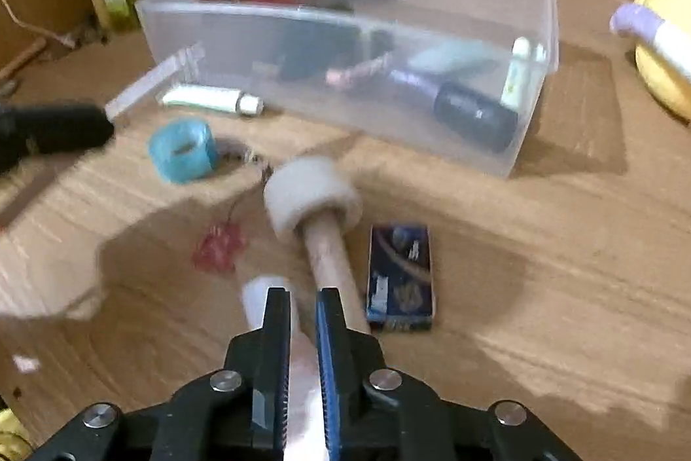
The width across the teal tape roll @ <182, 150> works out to 3.7 cm.
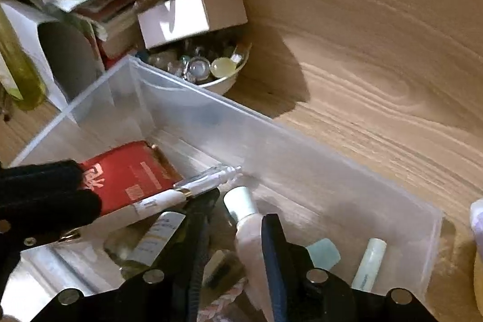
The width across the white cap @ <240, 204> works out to 2.0 cm.
